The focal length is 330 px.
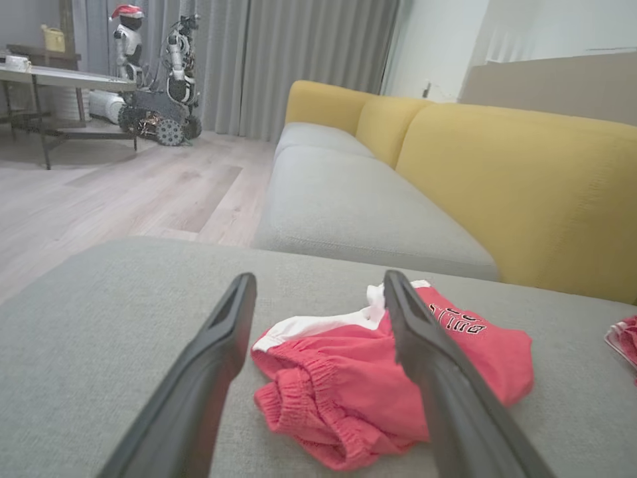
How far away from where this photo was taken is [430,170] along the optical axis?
1.296 metres

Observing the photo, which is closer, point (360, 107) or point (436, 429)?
point (436, 429)

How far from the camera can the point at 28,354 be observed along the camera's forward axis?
0.263 meters

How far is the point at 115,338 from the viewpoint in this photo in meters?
0.290

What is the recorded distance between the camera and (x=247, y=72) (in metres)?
3.350

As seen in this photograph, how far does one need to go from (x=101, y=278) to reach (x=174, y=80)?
2.665m

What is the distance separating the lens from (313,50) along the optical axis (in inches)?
131.02

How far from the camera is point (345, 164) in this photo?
1.285 metres

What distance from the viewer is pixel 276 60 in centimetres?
333.5

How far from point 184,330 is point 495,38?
80.95 inches

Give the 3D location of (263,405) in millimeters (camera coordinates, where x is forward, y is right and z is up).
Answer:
(222, -38, -117)

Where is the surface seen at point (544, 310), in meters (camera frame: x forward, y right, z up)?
(0.480, 0.341, -0.108)

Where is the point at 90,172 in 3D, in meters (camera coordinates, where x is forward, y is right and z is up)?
(1.710, -1.207, 0.350)

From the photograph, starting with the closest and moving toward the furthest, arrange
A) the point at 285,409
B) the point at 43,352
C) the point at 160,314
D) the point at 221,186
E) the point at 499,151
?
the point at 285,409
the point at 43,352
the point at 160,314
the point at 499,151
the point at 221,186

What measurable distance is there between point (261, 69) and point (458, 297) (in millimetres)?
3489

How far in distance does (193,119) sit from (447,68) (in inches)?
82.50

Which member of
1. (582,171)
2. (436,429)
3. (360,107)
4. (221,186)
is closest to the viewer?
(436,429)

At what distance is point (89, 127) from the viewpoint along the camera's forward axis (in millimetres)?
2631

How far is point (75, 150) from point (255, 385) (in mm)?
2383

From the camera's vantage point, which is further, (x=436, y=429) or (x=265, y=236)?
(x=265, y=236)

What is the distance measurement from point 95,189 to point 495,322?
5.645 ft

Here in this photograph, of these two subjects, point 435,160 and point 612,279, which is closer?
point 612,279

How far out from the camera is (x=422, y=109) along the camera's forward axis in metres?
1.571
